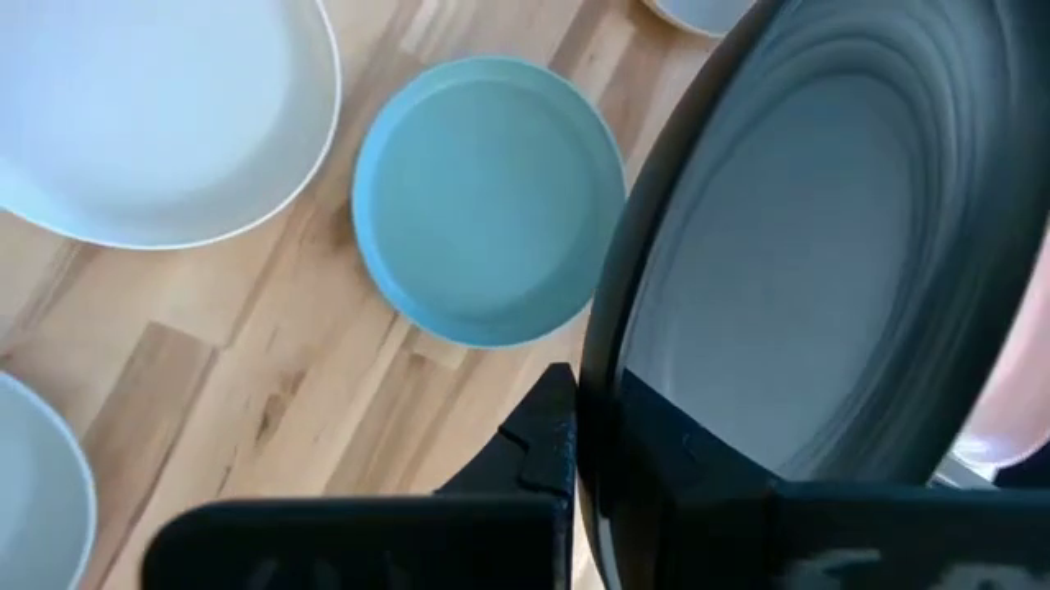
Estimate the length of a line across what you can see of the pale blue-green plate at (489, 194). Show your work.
Actual size ≈ 18.6 cm
Edges: (439, 334), (529, 64)
Size in pixels = √((529 - 439)² + (334 - 64)²) = 285 px
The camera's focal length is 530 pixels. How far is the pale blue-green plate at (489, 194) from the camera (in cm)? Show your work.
Depth = focal length × actual size / size in pixels = 530 × 18.6 / 285 = 34.6 cm
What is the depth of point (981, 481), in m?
0.37
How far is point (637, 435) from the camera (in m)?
0.07
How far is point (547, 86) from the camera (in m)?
0.35
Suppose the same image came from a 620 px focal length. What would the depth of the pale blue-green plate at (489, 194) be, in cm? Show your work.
Depth = focal length × actual size / size in pixels = 620 × 18.6 / 285 = 40.5 cm
